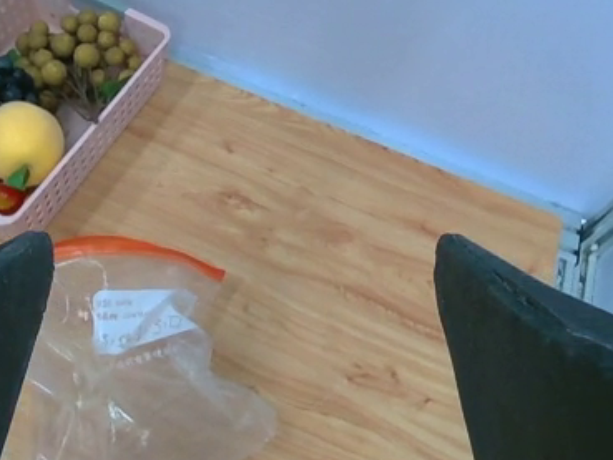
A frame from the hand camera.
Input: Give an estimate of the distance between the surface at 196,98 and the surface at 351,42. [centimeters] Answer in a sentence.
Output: It's about 20.5 cm.
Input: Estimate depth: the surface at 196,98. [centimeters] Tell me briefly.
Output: 78.2 cm, roughly.
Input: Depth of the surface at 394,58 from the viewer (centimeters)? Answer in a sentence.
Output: Its depth is about 70.9 cm.
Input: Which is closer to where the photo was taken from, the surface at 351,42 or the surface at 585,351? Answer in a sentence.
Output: It's the surface at 585,351.
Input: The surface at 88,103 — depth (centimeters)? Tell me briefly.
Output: 67.7 cm, roughly.
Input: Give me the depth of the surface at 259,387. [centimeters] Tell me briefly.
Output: About 63.8 cm from the camera.
